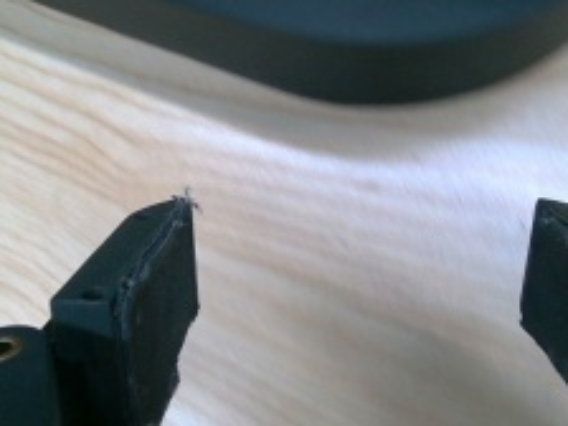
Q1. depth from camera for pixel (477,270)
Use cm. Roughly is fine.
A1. It's about 13 centimetres away.

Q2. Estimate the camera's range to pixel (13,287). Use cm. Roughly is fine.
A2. Its depth is about 15 centimetres.

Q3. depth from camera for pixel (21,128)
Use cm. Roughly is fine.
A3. 17 centimetres.

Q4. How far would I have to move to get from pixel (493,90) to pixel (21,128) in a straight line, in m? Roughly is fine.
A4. I get 0.13 metres.

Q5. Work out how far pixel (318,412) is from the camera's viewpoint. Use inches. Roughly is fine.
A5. Looks like 5 inches.

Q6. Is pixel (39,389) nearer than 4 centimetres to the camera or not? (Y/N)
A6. N

